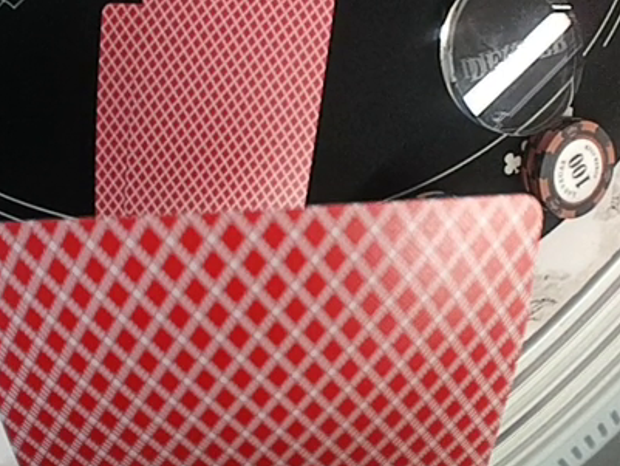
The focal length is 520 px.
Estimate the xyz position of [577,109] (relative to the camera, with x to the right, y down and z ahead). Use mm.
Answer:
(112, -49, 195)

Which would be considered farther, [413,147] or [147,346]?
[413,147]

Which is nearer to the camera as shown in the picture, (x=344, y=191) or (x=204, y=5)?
(x=204, y=5)

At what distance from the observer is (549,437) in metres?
0.27

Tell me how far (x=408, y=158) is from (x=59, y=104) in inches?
4.91

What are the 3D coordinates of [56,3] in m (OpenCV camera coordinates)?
(-0.082, -0.074, 0.145)

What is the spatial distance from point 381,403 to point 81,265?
1.38 inches

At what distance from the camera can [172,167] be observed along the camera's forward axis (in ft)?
0.56

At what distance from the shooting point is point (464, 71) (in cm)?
17.3

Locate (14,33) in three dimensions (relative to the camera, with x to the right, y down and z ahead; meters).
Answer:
(-0.098, -0.066, 0.145)

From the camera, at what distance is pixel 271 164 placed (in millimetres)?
178

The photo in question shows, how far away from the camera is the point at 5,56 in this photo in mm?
147

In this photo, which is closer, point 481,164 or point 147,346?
point 147,346

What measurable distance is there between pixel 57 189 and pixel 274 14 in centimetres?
9.6

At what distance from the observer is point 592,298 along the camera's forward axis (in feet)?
0.78

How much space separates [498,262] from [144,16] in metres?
0.14

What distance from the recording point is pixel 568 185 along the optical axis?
190mm

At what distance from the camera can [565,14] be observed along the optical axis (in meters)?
0.17

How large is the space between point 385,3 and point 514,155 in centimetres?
7.9

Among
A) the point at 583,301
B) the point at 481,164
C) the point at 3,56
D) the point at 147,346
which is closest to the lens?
the point at 147,346

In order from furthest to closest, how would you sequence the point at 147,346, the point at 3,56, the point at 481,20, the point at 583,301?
the point at 583,301
the point at 481,20
the point at 3,56
the point at 147,346

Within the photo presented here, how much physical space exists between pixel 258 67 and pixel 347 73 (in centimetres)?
3.0

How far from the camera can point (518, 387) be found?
248 millimetres
